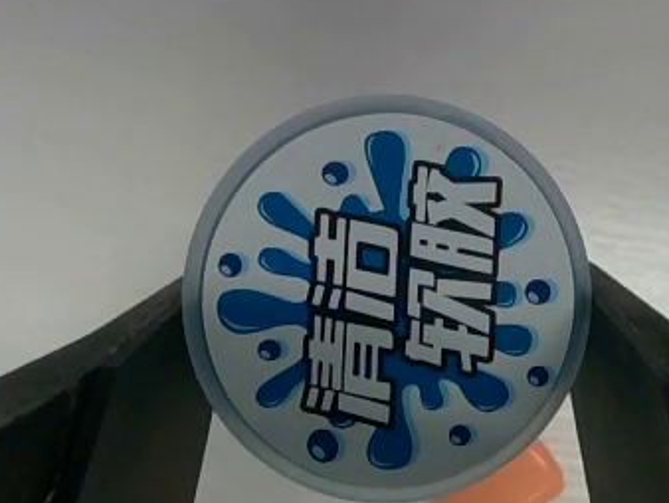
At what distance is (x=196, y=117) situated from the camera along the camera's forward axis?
30.8 cm

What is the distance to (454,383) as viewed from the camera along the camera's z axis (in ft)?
0.384

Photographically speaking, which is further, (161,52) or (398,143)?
(161,52)

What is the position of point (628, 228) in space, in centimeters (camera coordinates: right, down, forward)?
(10.9, -0.8, 28.2)

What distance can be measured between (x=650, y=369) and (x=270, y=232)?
0.189 ft

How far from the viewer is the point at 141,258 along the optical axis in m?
0.304

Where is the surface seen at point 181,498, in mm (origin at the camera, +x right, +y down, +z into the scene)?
(-23, 37, 126)

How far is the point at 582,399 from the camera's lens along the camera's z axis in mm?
129

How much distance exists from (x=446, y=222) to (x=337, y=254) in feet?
0.056

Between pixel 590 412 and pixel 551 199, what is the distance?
0.035m

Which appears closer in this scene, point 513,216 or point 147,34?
point 513,216

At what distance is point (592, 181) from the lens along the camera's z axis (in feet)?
0.939

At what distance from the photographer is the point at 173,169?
307mm

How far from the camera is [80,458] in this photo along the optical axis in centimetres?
9.1

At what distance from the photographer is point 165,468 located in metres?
0.118

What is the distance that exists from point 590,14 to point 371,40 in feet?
0.288

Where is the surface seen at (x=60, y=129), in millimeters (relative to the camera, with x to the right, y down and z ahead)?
(-106, -48, 314)

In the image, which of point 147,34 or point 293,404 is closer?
point 293,404

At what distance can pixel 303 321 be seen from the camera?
119 mm

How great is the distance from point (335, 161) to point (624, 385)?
5.2 centimetres
